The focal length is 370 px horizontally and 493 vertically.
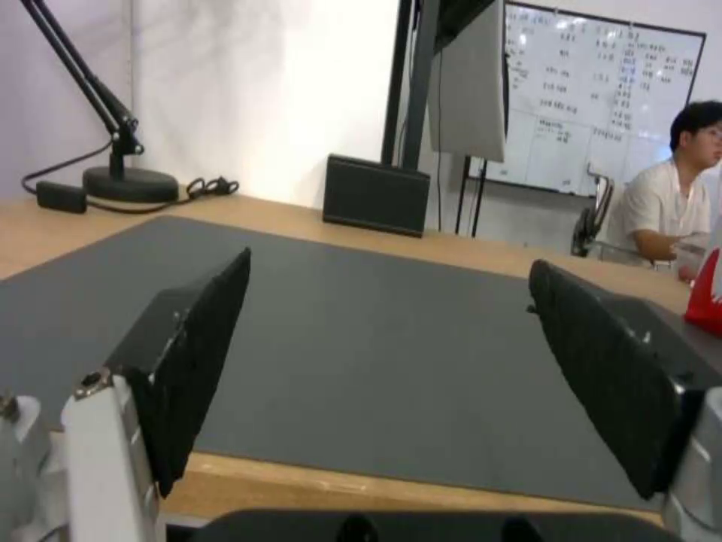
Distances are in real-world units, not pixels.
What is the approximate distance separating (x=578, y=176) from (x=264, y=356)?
3.26 meters

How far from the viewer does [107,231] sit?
44.4 centimetres

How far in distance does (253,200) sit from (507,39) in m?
2.60

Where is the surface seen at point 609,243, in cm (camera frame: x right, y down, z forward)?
(143.7, -12.1, 210.5)

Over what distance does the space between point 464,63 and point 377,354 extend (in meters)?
1.76

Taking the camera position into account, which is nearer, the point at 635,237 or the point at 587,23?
the point at 635,237

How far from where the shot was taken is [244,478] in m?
0.18

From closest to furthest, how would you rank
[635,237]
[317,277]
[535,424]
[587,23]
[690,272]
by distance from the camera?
[535,424]
[317,277]
[690,272]
[635,237]
[587,23]

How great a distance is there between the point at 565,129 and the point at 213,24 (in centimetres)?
284.3

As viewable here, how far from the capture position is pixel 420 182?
716mm

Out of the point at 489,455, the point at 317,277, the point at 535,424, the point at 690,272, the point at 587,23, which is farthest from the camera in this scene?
the point at 587,23

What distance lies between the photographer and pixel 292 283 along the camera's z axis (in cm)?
40.6

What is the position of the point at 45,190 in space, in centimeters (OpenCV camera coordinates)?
(-42.2, -8.0, 48.4)

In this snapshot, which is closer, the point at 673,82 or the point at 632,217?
the point at 632,217

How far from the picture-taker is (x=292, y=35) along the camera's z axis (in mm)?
773

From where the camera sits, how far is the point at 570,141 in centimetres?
285.4

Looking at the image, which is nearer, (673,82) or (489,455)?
(489,455)

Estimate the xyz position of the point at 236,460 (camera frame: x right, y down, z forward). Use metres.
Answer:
(-0.065, 0.074, 0.190)

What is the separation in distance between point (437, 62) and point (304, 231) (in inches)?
62.41

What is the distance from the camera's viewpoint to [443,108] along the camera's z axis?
1988 mm

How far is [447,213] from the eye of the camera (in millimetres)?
3072

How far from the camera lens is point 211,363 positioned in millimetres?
104

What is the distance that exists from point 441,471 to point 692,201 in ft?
8.48
